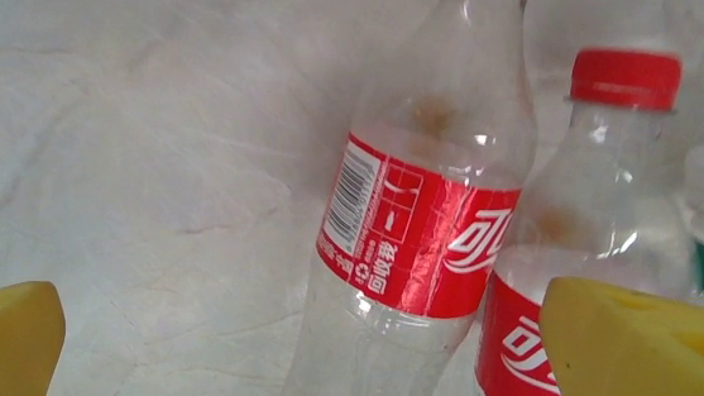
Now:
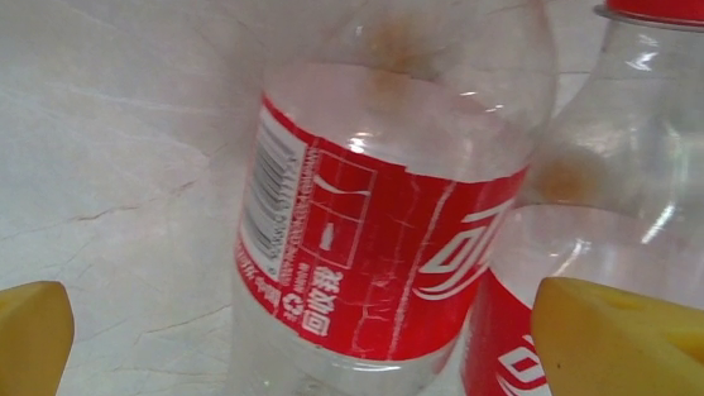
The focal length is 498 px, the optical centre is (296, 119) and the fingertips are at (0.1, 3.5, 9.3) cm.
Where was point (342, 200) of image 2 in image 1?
[401, 196]
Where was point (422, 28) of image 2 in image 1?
[452, 102]
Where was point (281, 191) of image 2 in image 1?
[360, 192]
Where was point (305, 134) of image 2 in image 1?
[380, 154]
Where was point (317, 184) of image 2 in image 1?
[386, 185]
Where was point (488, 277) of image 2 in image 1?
[494, 278]
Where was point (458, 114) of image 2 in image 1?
[474, 149]
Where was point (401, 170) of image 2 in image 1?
[438, 177]
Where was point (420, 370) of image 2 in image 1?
[445, 331]
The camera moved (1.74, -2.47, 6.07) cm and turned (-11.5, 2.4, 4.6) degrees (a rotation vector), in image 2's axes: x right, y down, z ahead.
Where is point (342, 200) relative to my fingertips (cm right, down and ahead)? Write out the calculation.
Match in image 1: (401, 196)
Lens distortion: small
With the camera's turn undone = (401, 196) rotated by (11.5, -2.4, -4.6) degrees = (380, 88)
Parallax in y = 88 - 200 = -112 px
Pixels from centre = 88 - 119 = -31 px
Depth = (focal length · move down - pixels from centre · move ahead) / parallax = (498 · (-2.47) - (-31) · 6.07) / (-112) = (-1230.06 - (-188.17)) / (-112) = -1041.89 / (-112) = 9.3 cm
Right of the camera = (x - centre x) · depth / focal length = (342 - 296) · 9.3 / 498 = 0.9 cm
Down from the camera = (y - centre y) · depth / focal length = (200 - 119) · 9.3 / 498 = 1.5 cm
From the fingertips = (right, down, depth) - fingertips = (0.9, 1.5, 9.3) - (0.1, 3.5, 9.3) = (0.8, -2.0, 0.0) cm
Between the fingers? maybe
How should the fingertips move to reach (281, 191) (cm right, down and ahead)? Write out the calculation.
Match in image 1: (360, 192)
Lens distortion: small
With the camera's turn undone = (360, 192) rotated by (11.5, -2.4, -4.6) degrees = (340, 87)
Parallax in y = 87 - 191 = -104 px
Pixels from centre = 87 - 119 = -32 px
Depth = (focal length · move down - pixels from centre · move ahead) / parallax = (498 · (-2.47) - (-32) · 6.07) / (-104) = (-1230.06 - (-194.24)) / (-104) = -1035.82 / (-104) = 10.0 cm
Right of the camera = (x - centre x) · depth / focal length = (281 - 296) · 10.0 / 498 = -0.3 cm
Down from the camera = (y - centre y) · depth / focal length = (191 - 119) · 10.0 / 498 = 1.4 cm
From the fingertips = (right, down, depth) - fingertips = (-0.3, 1.4, 10.0) - (0.1, 3.5, 9.3) = (-0.4, -2.1, 0.7) cm
Between the fingers? no
